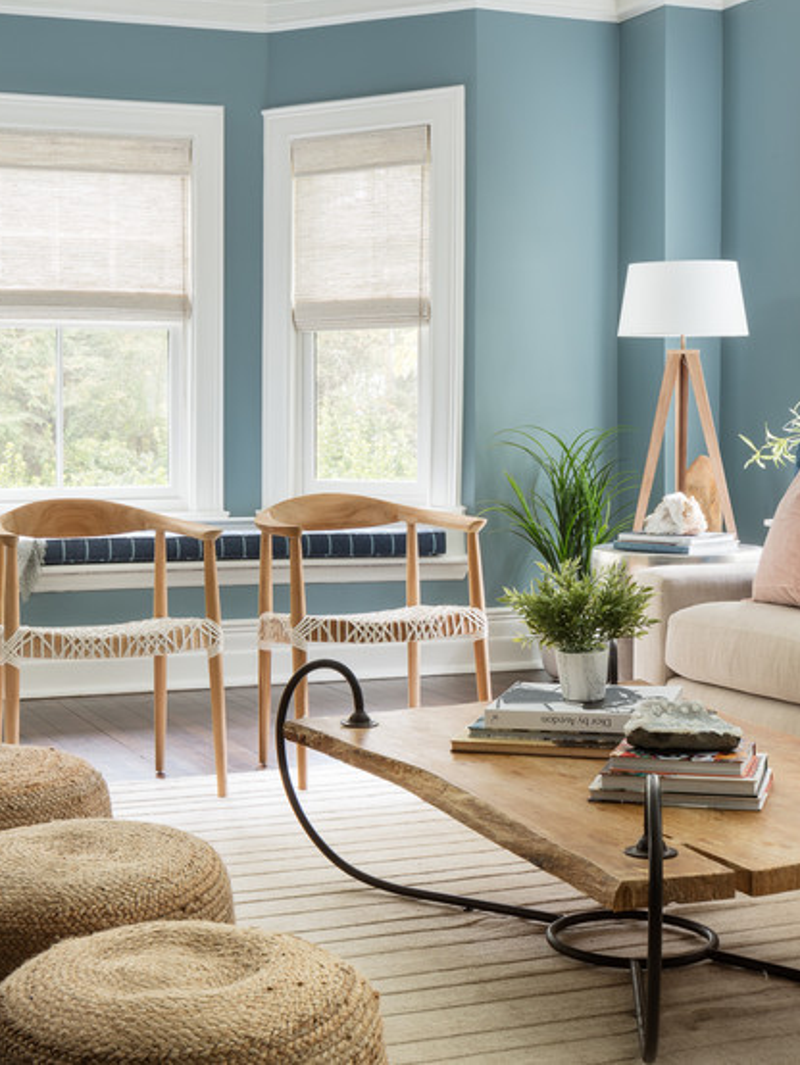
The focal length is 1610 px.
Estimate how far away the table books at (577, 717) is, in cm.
298.0
